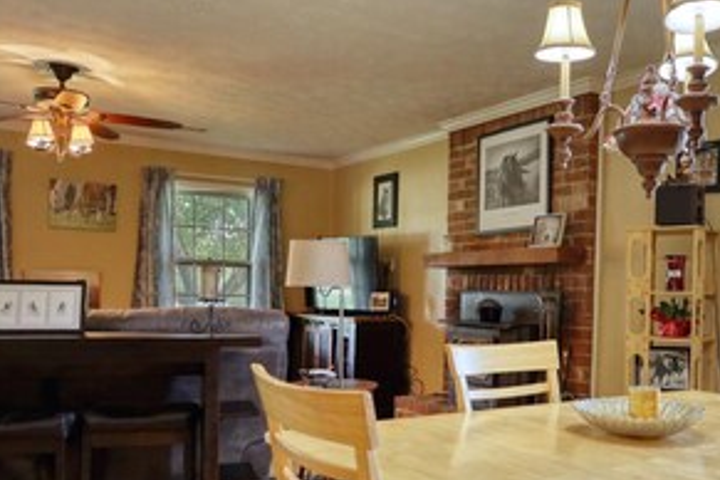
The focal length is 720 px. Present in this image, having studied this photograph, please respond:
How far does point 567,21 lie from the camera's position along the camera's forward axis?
169 cm

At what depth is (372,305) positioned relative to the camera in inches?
244

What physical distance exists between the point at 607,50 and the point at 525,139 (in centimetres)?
103

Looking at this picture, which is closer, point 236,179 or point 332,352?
point 332,352

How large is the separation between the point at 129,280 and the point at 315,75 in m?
2.97

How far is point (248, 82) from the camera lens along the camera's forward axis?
4757 mm

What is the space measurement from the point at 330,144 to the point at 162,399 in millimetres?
3637

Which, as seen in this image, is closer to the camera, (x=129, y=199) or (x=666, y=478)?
(x=666, y=478)

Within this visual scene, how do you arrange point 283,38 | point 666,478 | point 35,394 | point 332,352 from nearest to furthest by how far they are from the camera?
point 666,478 < point 35,394 < point 283,38 < point 332,352

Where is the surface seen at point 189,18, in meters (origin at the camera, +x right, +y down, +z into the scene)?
(-0.77, -1.03, 3.69)

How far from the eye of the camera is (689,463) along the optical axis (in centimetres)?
135

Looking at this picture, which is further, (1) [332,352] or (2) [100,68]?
(1) [332,352]

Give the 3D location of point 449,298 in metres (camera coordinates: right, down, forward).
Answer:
(0.70, 0.45, 5.37)

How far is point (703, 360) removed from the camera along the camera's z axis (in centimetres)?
333

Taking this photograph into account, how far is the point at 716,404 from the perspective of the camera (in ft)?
6.92

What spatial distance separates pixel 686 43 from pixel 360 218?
531 centimetres

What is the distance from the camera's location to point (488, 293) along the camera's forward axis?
4.87 m

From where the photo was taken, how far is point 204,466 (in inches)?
117

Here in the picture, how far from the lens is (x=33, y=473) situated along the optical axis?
3211mm

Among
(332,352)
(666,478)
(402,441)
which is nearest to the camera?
(666,478)

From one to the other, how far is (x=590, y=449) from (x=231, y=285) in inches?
226

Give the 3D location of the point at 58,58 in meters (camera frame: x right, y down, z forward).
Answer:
(-1.64, -0.99, 4.46)

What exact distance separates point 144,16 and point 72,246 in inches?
126
